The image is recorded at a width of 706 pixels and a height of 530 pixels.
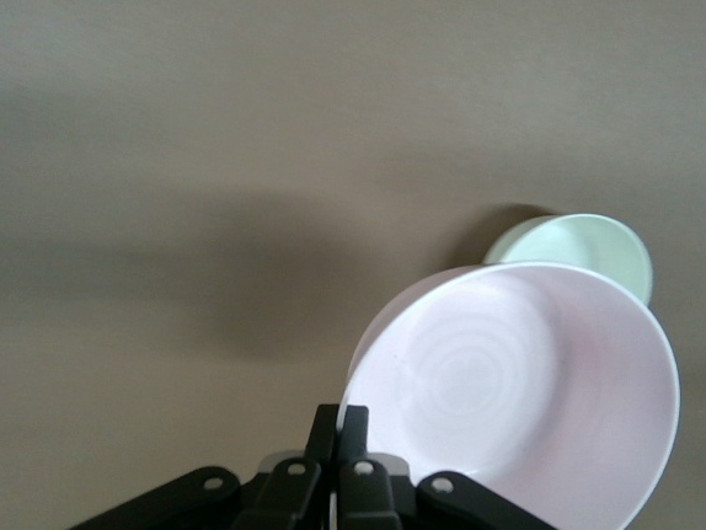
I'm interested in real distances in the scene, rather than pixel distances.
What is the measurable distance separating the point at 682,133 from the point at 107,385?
0.44 m

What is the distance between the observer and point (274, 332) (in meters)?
0.34

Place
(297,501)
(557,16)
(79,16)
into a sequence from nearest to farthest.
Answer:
(297,501), (79,16), (557,16)

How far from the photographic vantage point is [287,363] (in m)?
0.35

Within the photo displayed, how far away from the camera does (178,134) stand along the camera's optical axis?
0.968 feet

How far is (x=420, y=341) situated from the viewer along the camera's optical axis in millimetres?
178

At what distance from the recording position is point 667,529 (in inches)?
16.80

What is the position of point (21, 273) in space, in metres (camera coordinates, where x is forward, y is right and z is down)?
(0.311, -0.212, 0.006)

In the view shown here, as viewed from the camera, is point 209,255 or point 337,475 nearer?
point 337,475

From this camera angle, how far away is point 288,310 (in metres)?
0.34

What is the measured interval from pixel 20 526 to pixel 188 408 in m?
0.16

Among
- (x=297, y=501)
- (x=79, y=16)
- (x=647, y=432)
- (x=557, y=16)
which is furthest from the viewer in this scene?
(x=557, y=16)

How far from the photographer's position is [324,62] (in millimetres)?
290

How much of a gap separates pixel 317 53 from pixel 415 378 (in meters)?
0.21

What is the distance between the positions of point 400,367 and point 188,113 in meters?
0.21

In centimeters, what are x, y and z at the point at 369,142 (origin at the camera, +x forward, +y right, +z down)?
(30.7, 1.1, -7.9)

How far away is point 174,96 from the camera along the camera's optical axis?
0.946 ft

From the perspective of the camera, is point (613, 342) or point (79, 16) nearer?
point (613, 342)

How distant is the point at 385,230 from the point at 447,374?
15.8 centimetres

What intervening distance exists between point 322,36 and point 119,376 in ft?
0.87

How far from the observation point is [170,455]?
1.183 feet

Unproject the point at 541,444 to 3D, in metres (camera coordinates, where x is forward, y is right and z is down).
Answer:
(0.186, 0.076, 0.072)

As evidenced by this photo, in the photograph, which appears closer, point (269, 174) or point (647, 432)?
point (647, 432)
